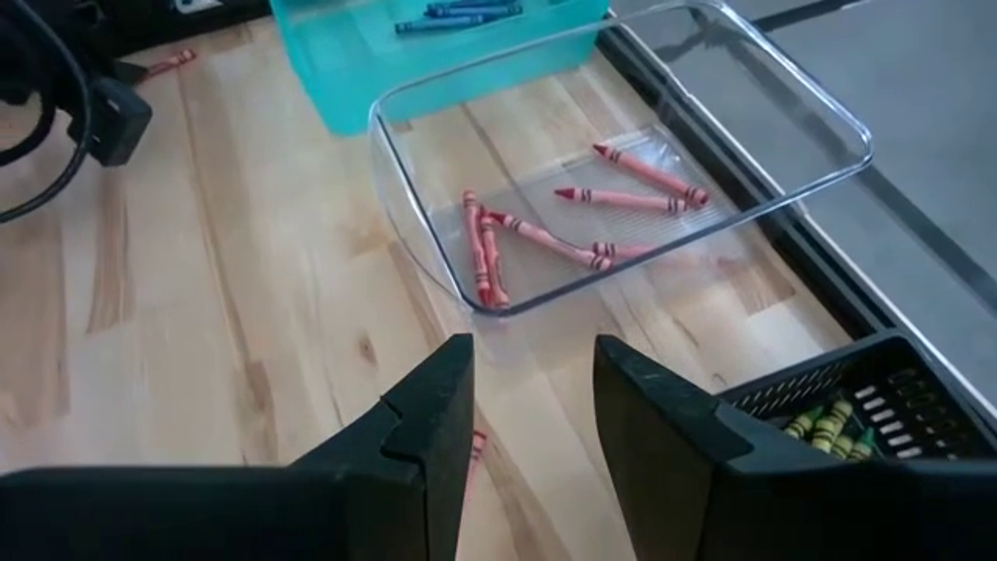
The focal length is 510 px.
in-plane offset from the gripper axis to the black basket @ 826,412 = 0.18 m to the right; 0.11 m down
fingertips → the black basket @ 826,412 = 0.25 m
